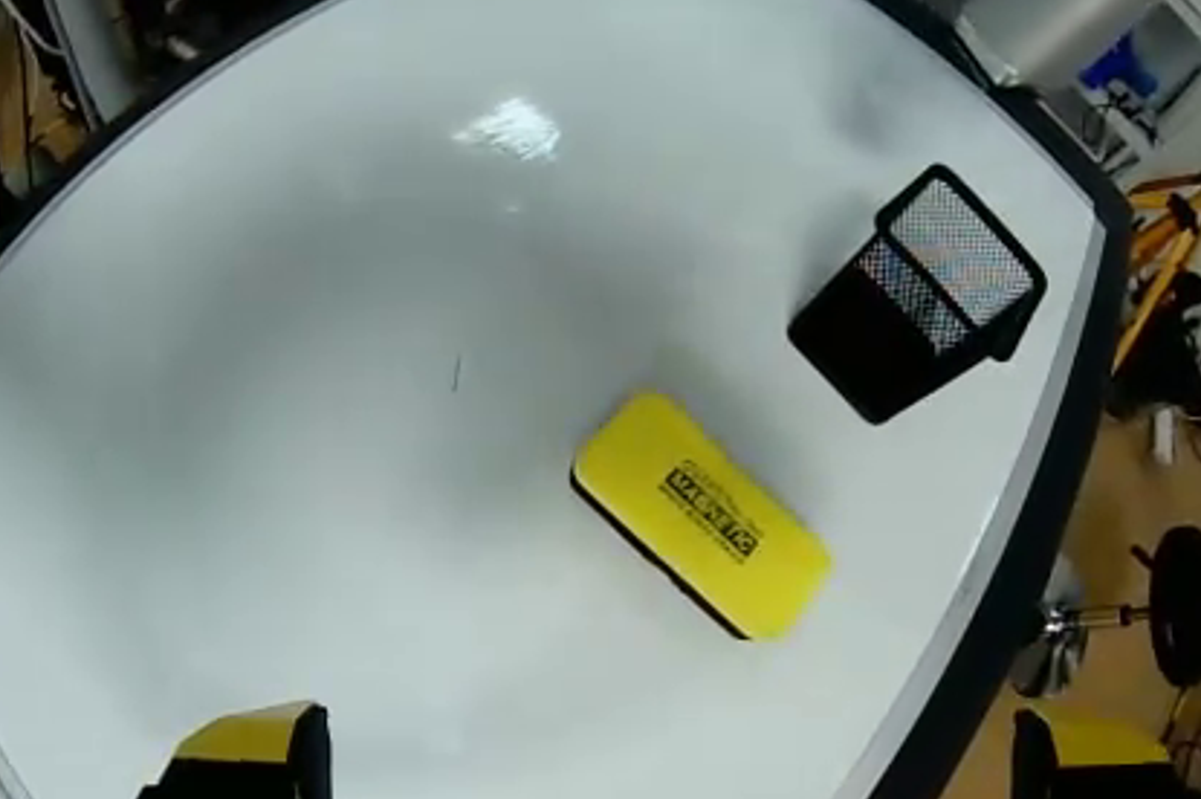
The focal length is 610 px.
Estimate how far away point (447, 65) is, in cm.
30.9
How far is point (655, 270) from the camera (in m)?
0.301
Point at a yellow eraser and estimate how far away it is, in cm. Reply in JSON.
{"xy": [661, 482], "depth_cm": 24.3}
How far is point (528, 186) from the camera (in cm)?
29.7
